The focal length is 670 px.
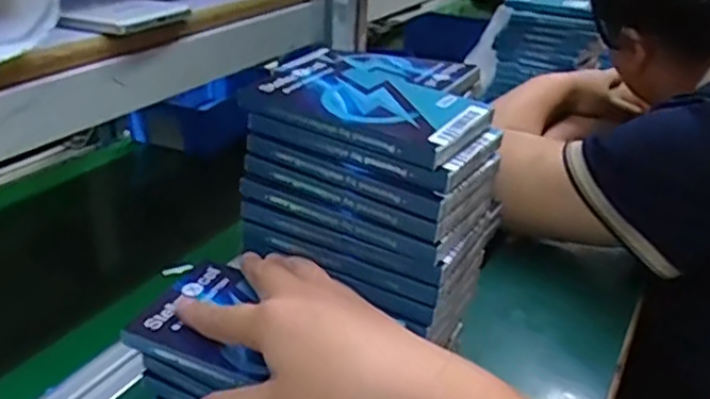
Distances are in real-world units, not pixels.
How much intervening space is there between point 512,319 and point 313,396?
0.317m

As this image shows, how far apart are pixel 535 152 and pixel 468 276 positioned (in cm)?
24.8

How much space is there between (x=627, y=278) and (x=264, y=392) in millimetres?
419

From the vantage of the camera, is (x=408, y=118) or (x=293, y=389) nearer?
(x=293, y=389)

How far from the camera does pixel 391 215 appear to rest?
36.7 centimetres

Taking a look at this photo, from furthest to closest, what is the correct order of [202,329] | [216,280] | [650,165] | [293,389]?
1. [650,165]
2. [216,280]
3. [202,329]
4. [293,389]

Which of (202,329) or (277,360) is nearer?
(277,360)

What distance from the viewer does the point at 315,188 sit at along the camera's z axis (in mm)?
392

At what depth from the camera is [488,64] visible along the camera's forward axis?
1059mm

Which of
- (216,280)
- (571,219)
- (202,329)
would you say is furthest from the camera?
(571,219)

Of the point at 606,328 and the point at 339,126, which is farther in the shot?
the point at 606,328

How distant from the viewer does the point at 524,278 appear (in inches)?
24.82

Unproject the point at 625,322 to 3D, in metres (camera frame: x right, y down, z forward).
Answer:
(0.237, 0.108, 0.589)

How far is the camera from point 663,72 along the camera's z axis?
0.718 metres

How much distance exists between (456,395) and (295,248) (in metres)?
0.160

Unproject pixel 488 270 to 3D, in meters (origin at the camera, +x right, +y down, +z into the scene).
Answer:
(0.123, 0.066, 0.622)

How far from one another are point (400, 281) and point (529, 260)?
1.039 feet

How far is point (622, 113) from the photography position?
848 mm

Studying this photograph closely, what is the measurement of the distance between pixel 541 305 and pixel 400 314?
0.250m

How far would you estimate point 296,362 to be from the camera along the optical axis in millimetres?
286

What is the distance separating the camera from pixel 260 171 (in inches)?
16.07

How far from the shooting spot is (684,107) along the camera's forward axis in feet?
1.809

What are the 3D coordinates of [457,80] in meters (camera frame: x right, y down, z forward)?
(0.072, -0.084, 0.473)
